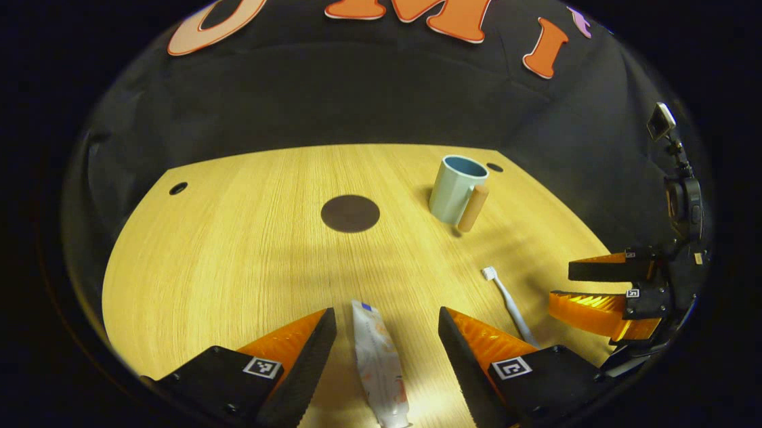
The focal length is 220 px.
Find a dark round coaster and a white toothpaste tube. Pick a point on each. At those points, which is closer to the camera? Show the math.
Dark round coaster: pixel (349, 212), depth ≈ 33.2 cm
White toothpaste tube: pixel (378, 366), depth ≈ 15.4 cm
Depths: 15.4 < 33.2
Answer: white toothpaste tube
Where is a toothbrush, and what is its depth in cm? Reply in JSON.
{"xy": [490, 275], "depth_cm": 26.1}
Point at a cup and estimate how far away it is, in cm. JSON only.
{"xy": [457, 198], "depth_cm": 31.1}
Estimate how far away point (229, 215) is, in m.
0.291
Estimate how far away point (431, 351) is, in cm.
18.3
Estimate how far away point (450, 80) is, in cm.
40.1
